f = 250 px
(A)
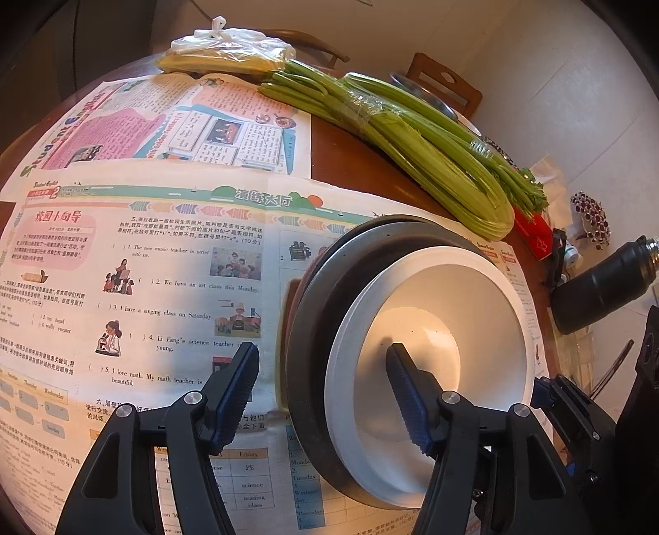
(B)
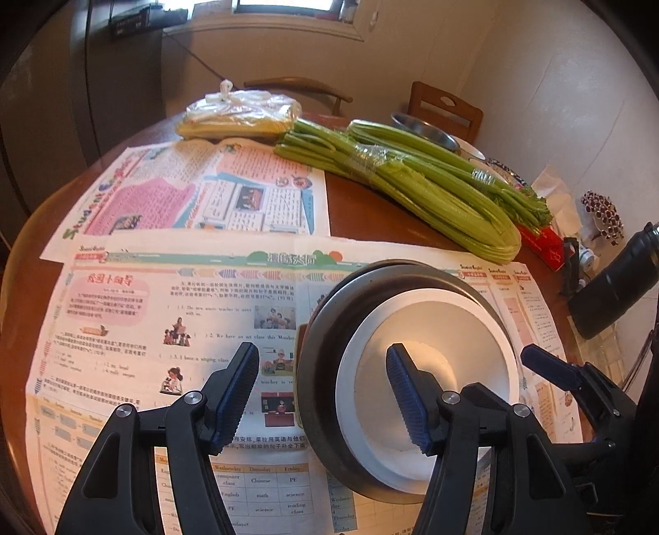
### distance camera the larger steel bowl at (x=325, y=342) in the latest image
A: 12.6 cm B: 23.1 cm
A

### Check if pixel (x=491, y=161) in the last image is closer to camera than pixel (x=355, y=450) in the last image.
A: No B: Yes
A

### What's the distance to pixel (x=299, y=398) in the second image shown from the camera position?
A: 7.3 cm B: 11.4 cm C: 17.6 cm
B

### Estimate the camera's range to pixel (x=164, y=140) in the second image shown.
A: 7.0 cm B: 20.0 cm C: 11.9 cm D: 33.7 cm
D

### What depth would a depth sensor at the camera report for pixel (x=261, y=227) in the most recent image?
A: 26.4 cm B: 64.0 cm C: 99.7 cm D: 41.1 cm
A

